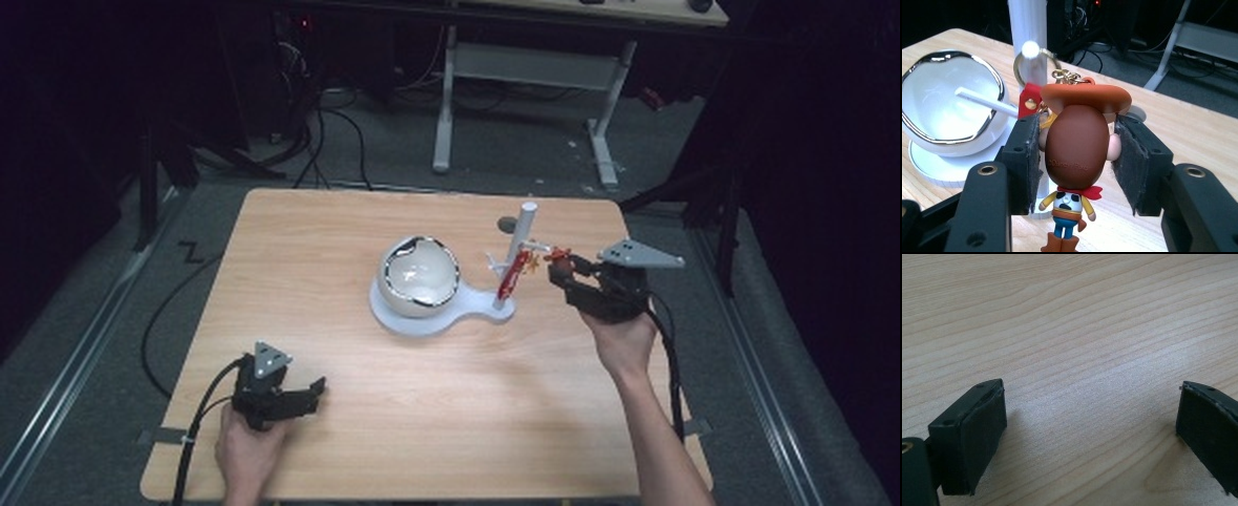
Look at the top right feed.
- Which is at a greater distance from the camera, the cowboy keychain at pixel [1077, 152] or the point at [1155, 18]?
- the point at [1155, 18]
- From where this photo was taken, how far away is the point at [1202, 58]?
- 1741 millimetres
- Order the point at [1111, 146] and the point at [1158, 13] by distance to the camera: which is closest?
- the point at [1111, 146]
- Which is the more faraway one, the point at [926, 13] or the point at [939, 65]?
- the point at [926, 13]
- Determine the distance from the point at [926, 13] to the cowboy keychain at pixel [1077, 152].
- 1421 millimetres
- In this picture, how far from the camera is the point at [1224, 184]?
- 304 millimetres
